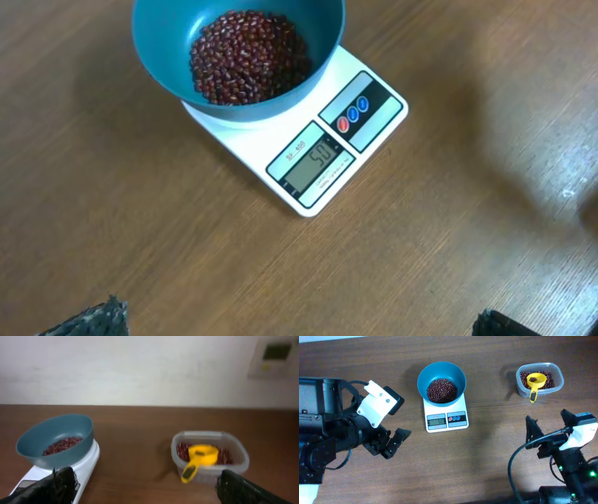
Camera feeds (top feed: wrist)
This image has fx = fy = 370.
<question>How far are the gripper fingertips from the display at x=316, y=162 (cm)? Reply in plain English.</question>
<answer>The display at x=316, y=162 is located 26.1 centimeters from the end effector's fingertips.</answer>
